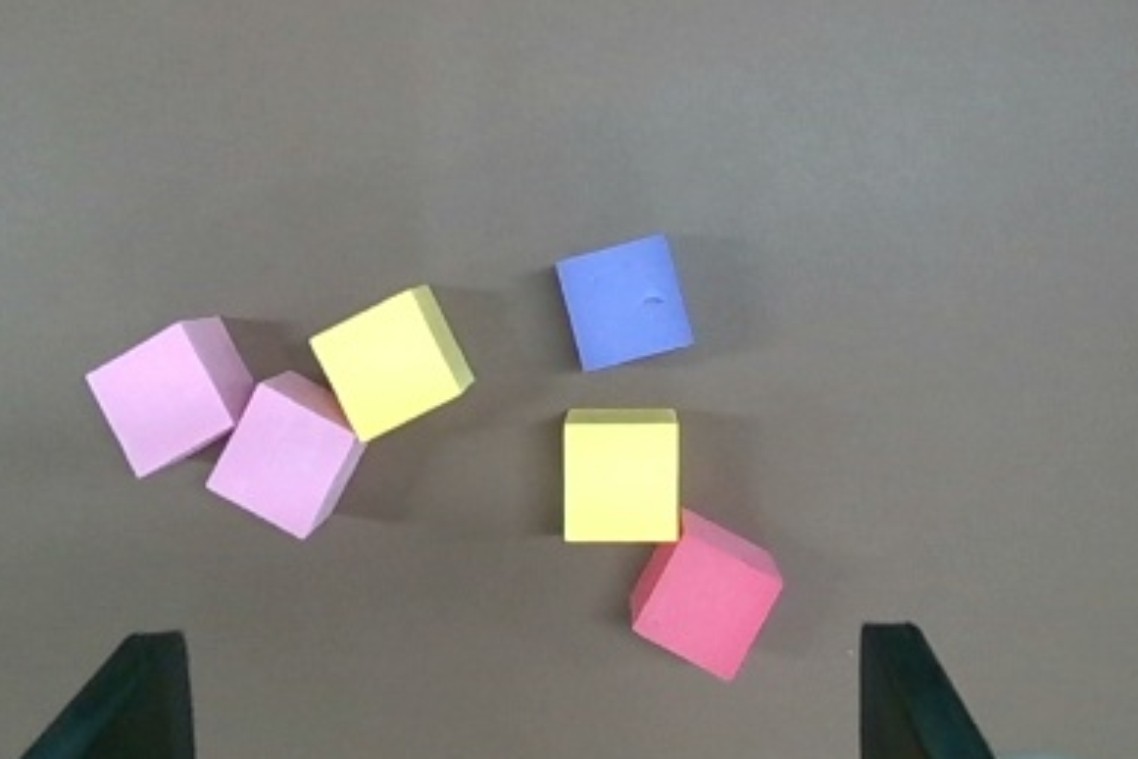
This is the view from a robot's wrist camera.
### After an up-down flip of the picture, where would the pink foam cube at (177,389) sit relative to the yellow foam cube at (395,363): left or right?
left

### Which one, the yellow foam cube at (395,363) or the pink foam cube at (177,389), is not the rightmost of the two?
the pink foam cube

